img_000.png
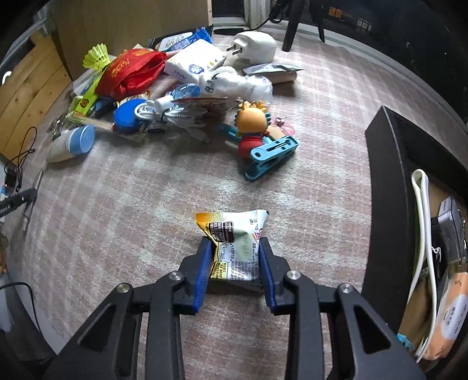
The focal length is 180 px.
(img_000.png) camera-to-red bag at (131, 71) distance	16.7 cm.
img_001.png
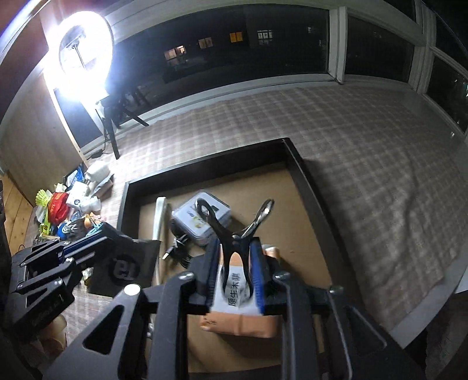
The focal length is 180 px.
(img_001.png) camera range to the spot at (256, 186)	30.5 cm.
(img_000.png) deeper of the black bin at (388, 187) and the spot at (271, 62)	The spot at (271, 62).
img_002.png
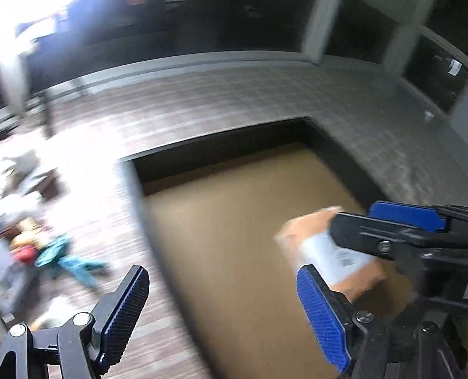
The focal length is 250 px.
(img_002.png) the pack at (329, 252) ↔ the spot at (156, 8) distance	58.5 cm.
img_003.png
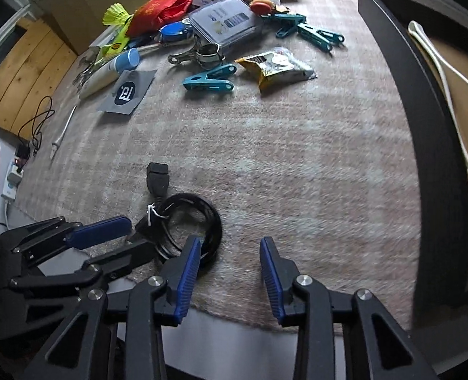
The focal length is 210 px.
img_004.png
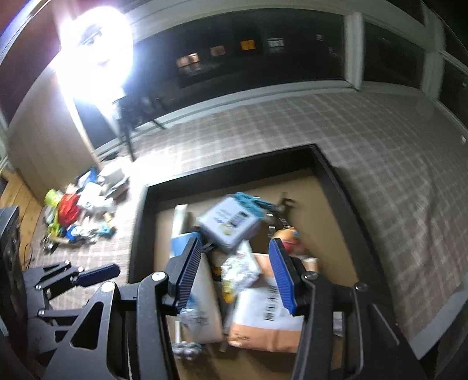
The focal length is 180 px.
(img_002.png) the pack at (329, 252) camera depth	23.2 cm.
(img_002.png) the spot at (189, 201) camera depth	30.0 cm.
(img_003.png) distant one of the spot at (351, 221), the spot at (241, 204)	The spot at (241, 204).
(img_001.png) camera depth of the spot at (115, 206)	34.2 cm.
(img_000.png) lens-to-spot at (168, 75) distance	22.3 cm.
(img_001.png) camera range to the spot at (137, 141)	47.3 cm.
